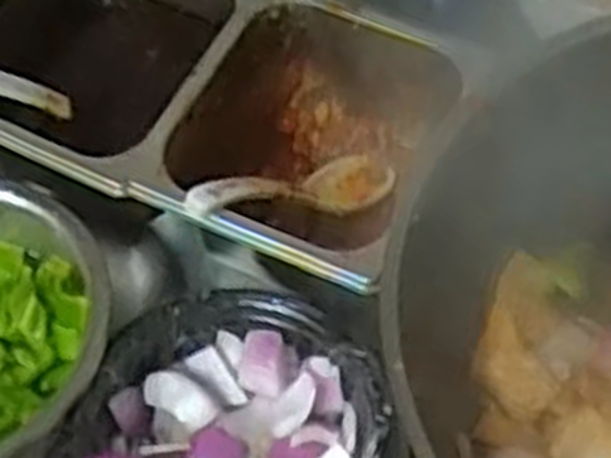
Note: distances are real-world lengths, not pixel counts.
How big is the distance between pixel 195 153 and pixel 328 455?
0.191 metres

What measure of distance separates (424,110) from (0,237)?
0.268 m

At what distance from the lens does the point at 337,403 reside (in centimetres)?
65.3

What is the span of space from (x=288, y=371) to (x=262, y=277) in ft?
0.339

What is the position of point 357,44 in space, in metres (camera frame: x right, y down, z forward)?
(0.032, -0.113, 0.716)

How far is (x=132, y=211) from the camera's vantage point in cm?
75.8

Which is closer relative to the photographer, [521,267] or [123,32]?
[521,267]

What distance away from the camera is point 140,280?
806mm

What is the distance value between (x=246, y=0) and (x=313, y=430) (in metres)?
0.262

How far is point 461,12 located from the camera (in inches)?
34.68

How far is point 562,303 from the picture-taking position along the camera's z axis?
1.927 feet

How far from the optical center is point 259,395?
0.668 metres

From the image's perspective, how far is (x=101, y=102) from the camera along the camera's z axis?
80.0 cm

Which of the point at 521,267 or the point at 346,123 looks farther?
the point at 346,123

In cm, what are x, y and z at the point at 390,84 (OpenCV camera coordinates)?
(5.2, -8.9, 72.1)

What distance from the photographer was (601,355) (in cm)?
54.9

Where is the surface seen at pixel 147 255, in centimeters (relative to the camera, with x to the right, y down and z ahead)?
(-10.8, 1.8, 80.9)

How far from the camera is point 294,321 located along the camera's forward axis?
0.672 m

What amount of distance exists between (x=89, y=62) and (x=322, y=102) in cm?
16.4

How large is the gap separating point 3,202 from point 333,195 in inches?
8.28

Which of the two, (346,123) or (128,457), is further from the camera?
(346,123)
